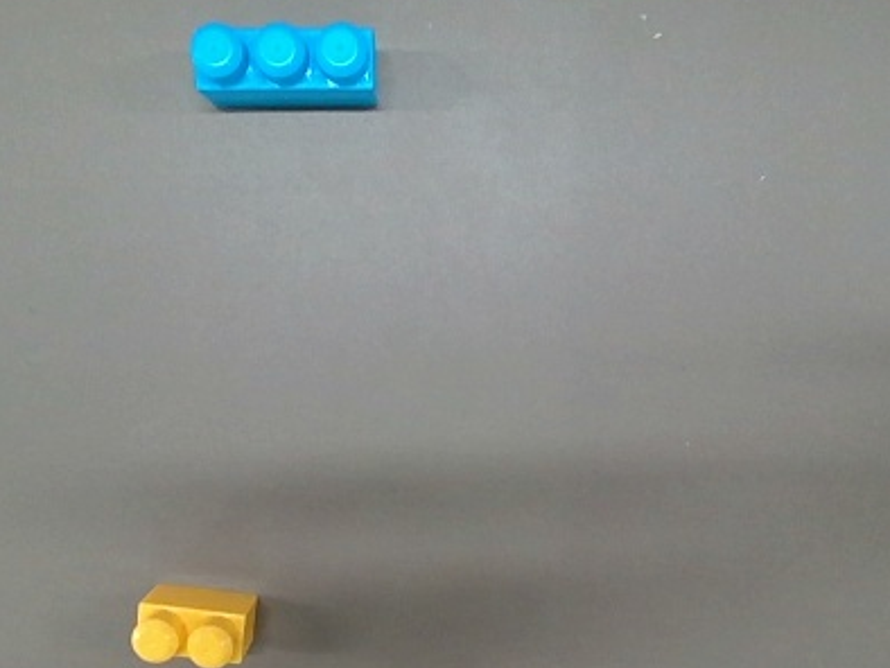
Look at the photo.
> Width of the yellow block greater than 40mm? Return JSON.
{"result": true}
> Looking at this picture, how long is the blue three-stud brick? I need it in mm. Return JSON.
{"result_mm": 92}
> The blue three-stud brick — depth? I need it in mm. Return JSON.
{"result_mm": 441}
> Guess how far the yellow block is from the lens. I need it in mm. Return JSON.
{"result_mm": 500}
> Tell me how far it is between the blue three-stud brick near (281, 64) and the yellow block near (199, 626). I need it in mm. Return JSON.
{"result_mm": 308}
